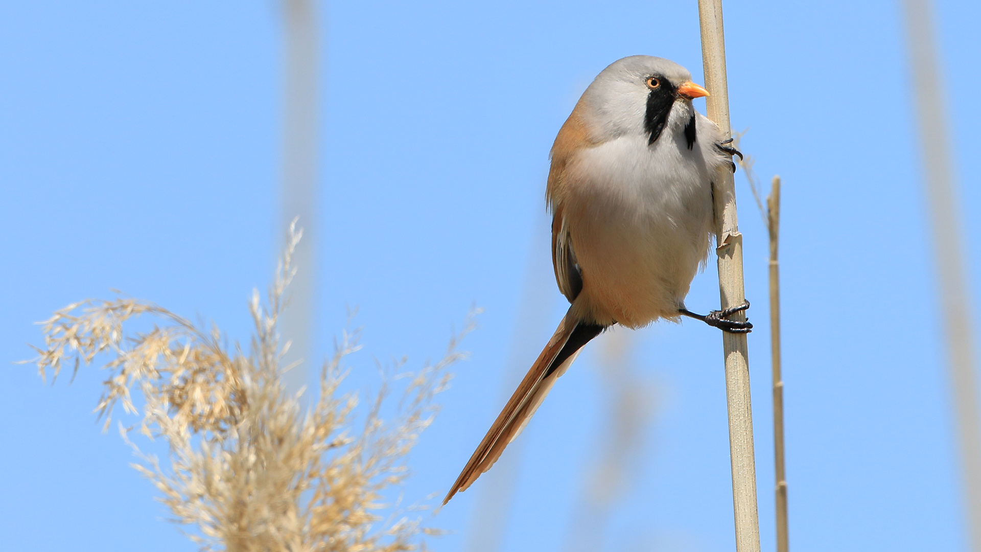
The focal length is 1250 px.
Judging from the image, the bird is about 0.14 m long.
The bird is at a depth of 0.35 m.
